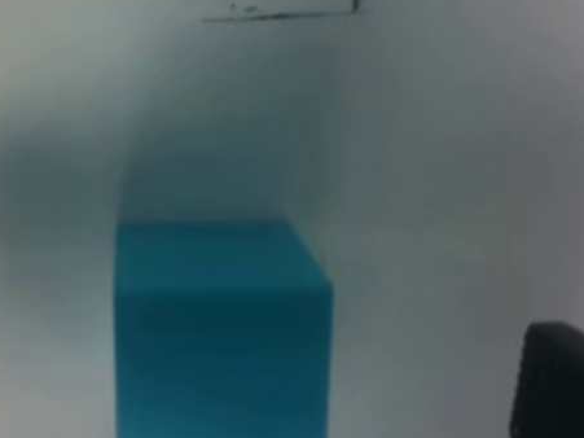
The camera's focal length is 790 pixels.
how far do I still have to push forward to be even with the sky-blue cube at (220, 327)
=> 0.7in
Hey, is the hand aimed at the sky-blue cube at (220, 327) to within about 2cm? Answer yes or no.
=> yes
